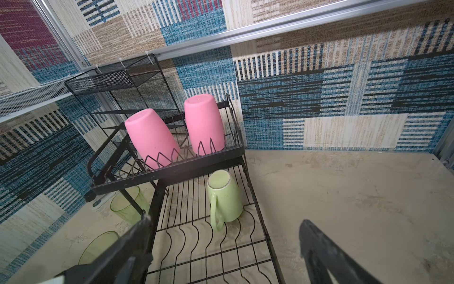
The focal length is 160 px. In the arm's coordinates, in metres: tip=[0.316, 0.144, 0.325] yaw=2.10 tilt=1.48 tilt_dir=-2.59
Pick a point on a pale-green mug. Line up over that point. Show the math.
Pale-green mug: pixel (224, 193)
Going straight down, the gripper lands: below the picture
Error right in the picture ≈ -0.048 m
Error up in the picture ≈ 0.195 m
Picture right, in the arm's axes = (cos(yaw), sin(yaw)) = (cos(2.10), sin(2.10)) = (-0.505, 0.863)
Picture up, in the arm's axes = (-sin(yaw), cos(yaw)) = (-0.863, -0.505)
Move = error right * picture right + error up * picture up = -0.048 * (-0.505, 0.863) + 0.195 * (-0.863, -0.505) = (-0.144, -0.140) m
Target = tip + move = (0.316, 0.144) + (-0.144, -0.140) = (0.172, 0.004) m
Distance to move = sqrt((-0.144)^2 + (-0.140)^2) = 0.201 m
Lined up to begin with (within 0.02 m)? 0.201 >= 0.02, so no
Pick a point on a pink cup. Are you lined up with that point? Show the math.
Pink cup: pixel (204, 120)
Going straight down, the gripper lands: below the picture
Error right in the picture ≈ -0.049 m
Error up in the picture ≈ 0.221 m
Picture right, in the arm's axes = (cos(yaw), sin(yaw)) = (cos(2.10), sin(2.10)) = (-0.505, 0.863)
Picture up, in the arm's axes = (-sin(yaw), cos(yaw)) = (-0.863, -0.505)
Move = error right * picture right + error up * picture up = -0.049 * (-0.505, 0.863) + 0.221 * (-0.863, -0.505) = (-0.166, -0.154) m
Target = tip + move = (0.316, 0.144) + (-0.166, -0.154) = (0.150, -0.010) m
Distance to move = sqrt((-0.166)^2 + (-0.154)^2) = 0.226 m
Lined up (within 0.02 m)? 0.226 >= 0.02, so no
